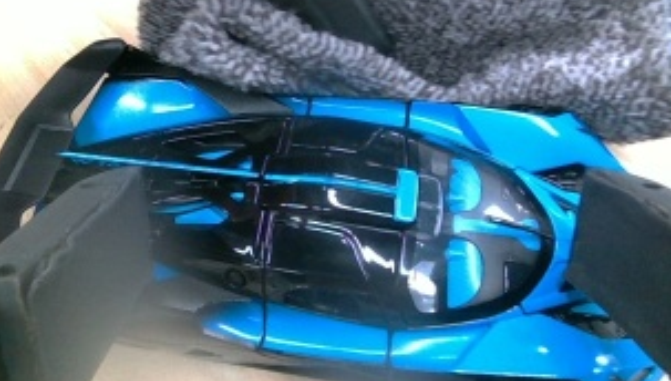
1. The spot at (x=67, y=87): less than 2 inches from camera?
No.
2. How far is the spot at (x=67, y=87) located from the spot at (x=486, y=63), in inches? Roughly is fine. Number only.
4
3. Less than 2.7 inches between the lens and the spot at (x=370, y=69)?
No.
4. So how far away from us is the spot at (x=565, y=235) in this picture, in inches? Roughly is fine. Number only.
4
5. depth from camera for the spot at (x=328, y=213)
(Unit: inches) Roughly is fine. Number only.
4
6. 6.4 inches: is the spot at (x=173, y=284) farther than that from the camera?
No.
